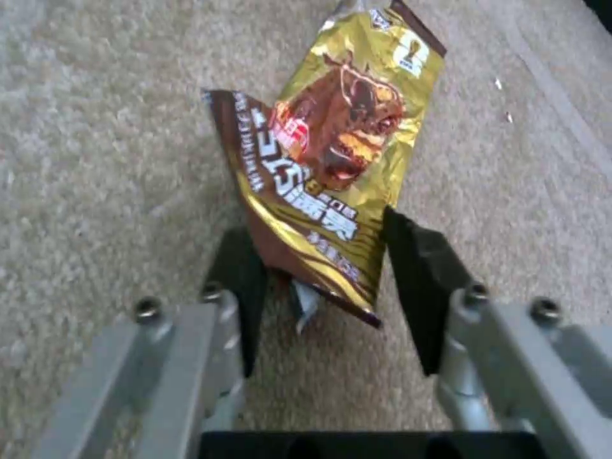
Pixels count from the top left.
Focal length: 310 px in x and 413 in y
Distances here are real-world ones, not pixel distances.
Prompt: What distance is there between point (546, 278) and point (267, 328)? Roughly is fine.
Response: about 18 centimetres

Prompt: Give me the depth of point (546, 278). Roughly is fine.
Response: about 19 centimetres

Prompt: distance point (400, 257) and point (51, 250)
Roughly is fine.
Response: about 11 centimetres

Prompt: Point (367, 412) and point (491, 353): which of them is farther from the lens?
Response: point (367, 412)

